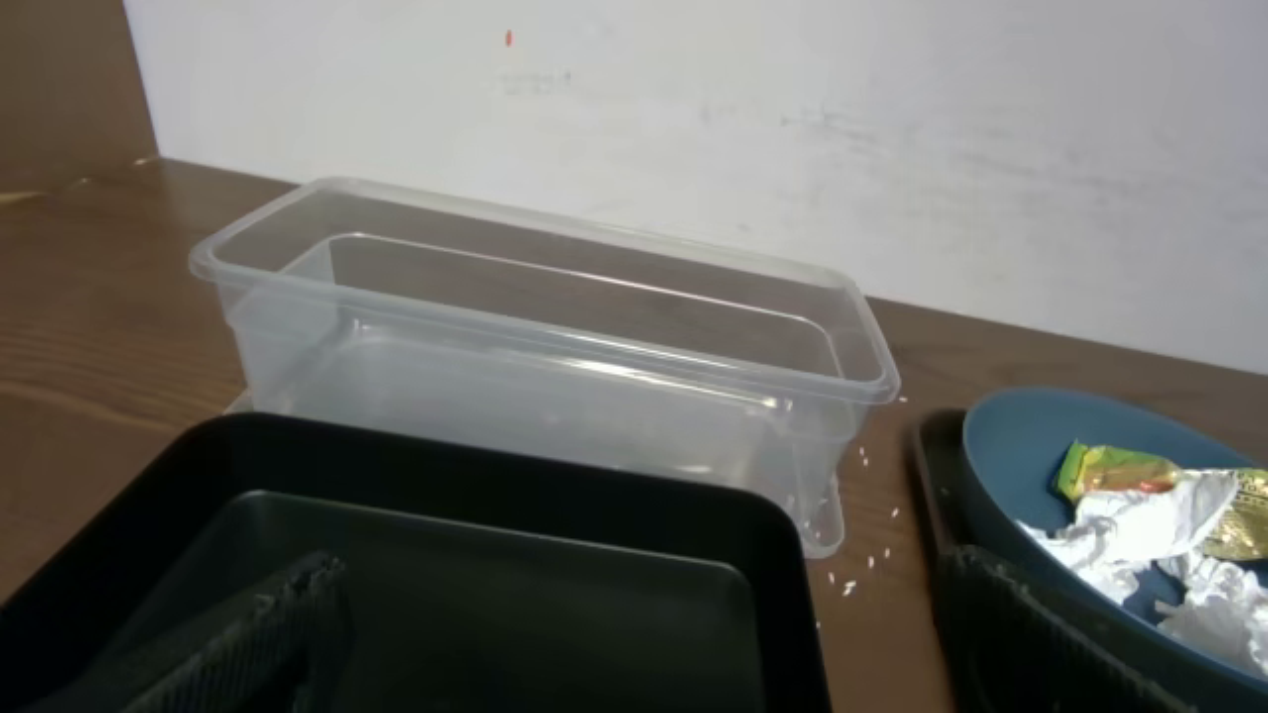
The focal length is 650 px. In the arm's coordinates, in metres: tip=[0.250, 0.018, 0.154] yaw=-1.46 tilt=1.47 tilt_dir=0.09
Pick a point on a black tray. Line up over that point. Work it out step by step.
Black tray: pixel (569, 587)
Going straight down, the gripper lands: below the image
Gap right in the image ≈ -0.001 m
Gap up in the image ≈ 0.125 m
Image right, in the arm's axes = (cos(yaw), sin(yaw)) = (cos(-1.46), sin(-1.46)) = (0.111, -0.994)
Image up, in the arm's axes = (-sin(yaw), cos(yaw)) = (0.994, 0.111)
Move = gap right × image right + gap up × image up = -0.001 × (0.111, -0.994) + 0.125 × (0.994, 0.111) = (0.124, 0.015) m
New position = tip + move = (0.250, 0.018) + (0.124, 0.015) = (0.374, 0.033) m
Length of the move = √(0.124² + 0.015²) = 0.125 m
Lined up before the move (within 0.02 m)? 0.125 ≥ 0.02, so no
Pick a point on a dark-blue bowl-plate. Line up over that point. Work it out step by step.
Dark-blue bowl-plate: pixel (1023, 424)
Going straight down, the gripper lands: below the image
Gap right in the image ≈ 0.267 m
Gap up in the image ≈ 0.255 m
Image right, in the arm's axes = (cos(yaw), sin(yaw)) = (cos(-1.46), sin(-1.46)) = (0.111, -0.994)
Image up, in the arm's axes = (-sin(yaw), cos(yaw)) = (0.994, 0.111)
Move = gap right × image right + gap up × image up = 0.267 × (0.111, -0.994) + 0.255 × (0.994, 0.111) = (0.283, -0.237) m
New position = tip + move = (0.250, 0.018) + (0.283, -0.237) = (0.533, -0.219) m
Length of the move = √(0.283² + (-0.237)²) = 0.369 m
Lined up before the move (within 0.02 m)? 0.369 ≥ 0.02, so no
